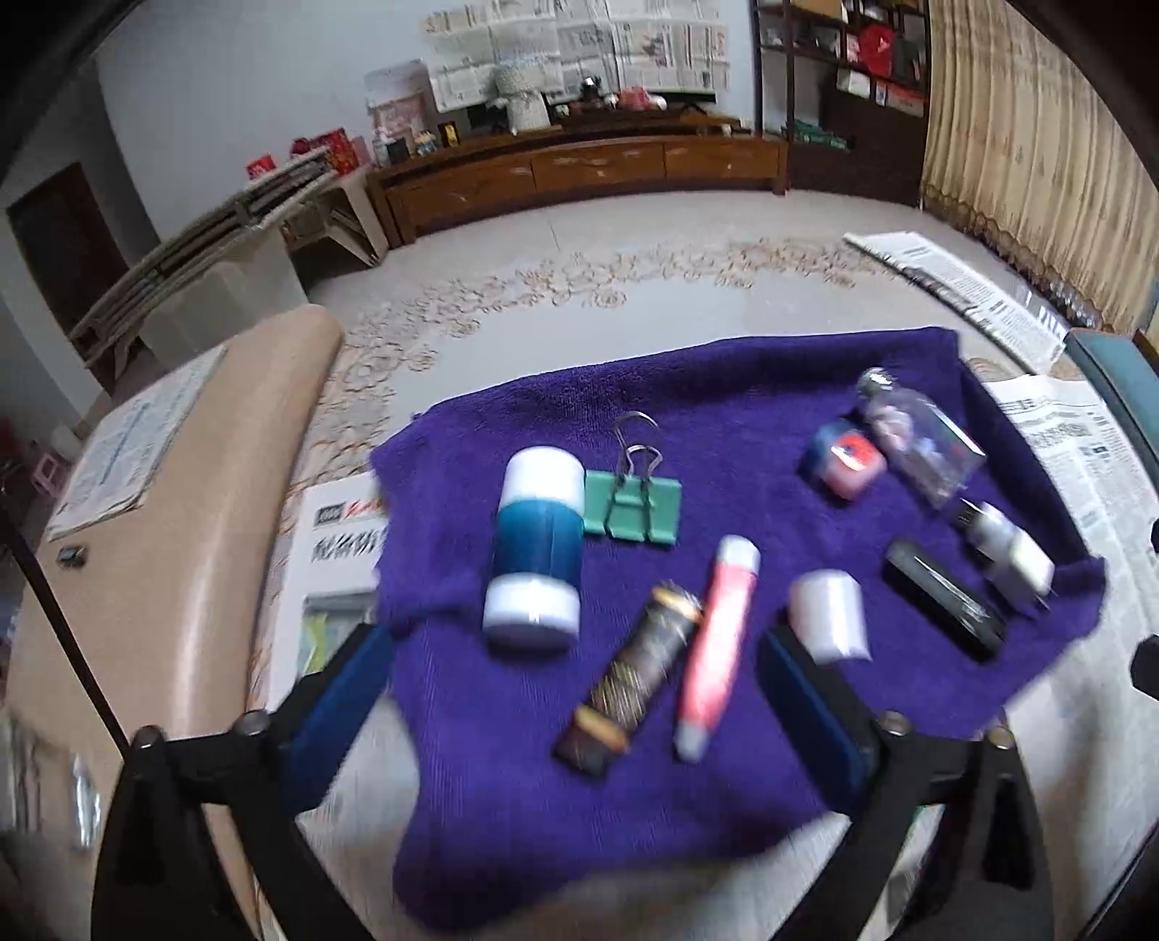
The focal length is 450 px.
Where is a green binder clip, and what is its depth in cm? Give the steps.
Position in the image: (629, 507)
Edges: (586, 471), (677, 480)
Size in pixels = sqrt((677 - 586)^2 + (480 - 471)^2) = 91 px
Actual size: about 3.9 cm
Distance = focal length * actual size / size in pixels = 450 * 3.9 / 91 = 19.3 cm
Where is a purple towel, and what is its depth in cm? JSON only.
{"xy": [505, 824], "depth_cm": 11.3}
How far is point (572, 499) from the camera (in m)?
0.18
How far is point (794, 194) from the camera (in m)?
1.57
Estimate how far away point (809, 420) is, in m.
0.22
